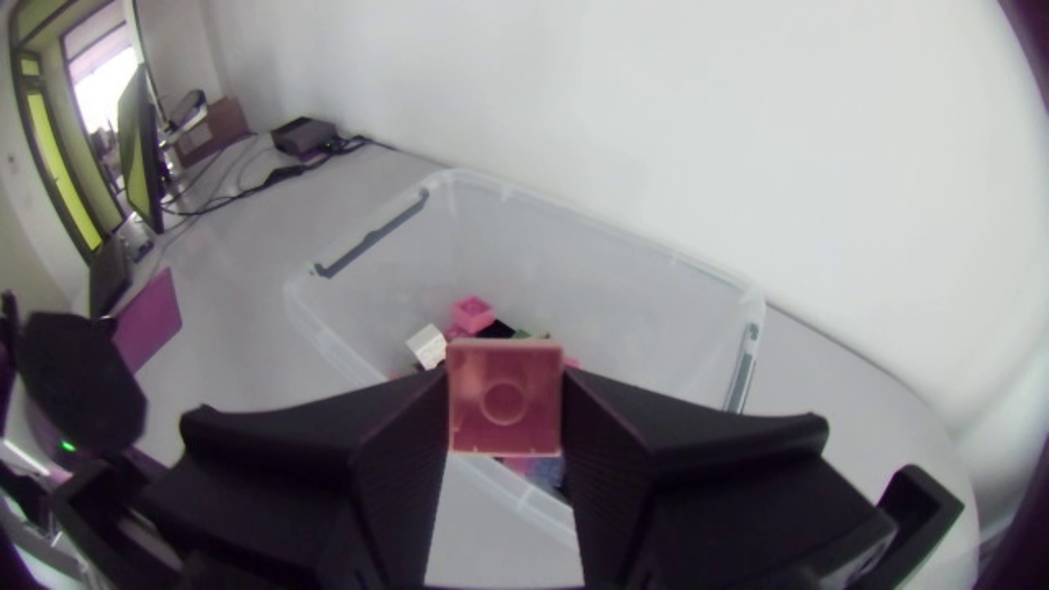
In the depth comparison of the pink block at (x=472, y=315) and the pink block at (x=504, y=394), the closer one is the pink block at (x=504, y=394).
